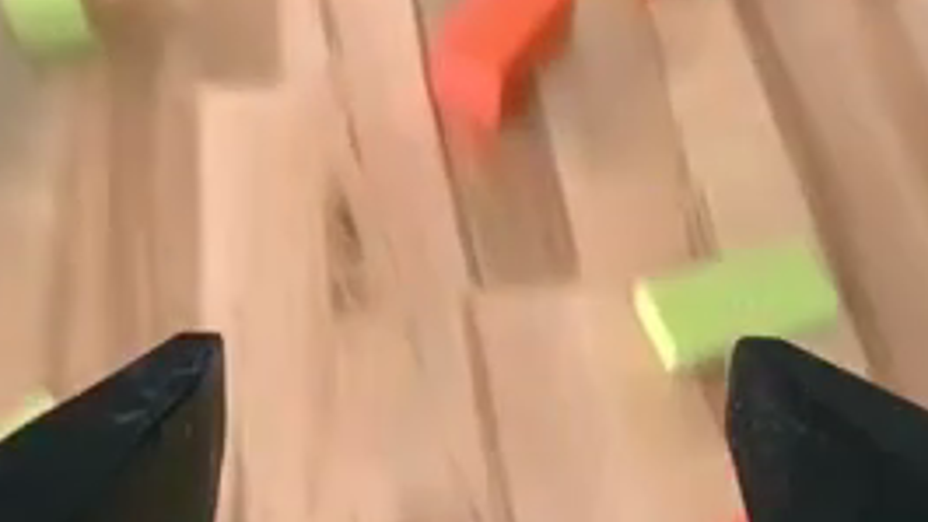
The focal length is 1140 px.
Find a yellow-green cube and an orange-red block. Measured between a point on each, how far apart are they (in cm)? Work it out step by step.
Yellow-green cube: at (758, 292), depth ≈ 37.5 cm
Orange-red block: at (509, 22), depth ≈ 42.5 cm
Gap across the image ≈ 12.4 cm
Depth gap = 42.5 − 37.5 = 5.0 cm
Distance = √(gap across the image² + depth gap²) = √(12.4² + 5.0²) = 13.4 cm
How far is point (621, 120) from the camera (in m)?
0.43
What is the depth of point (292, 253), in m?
0.40
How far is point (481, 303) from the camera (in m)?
0.39
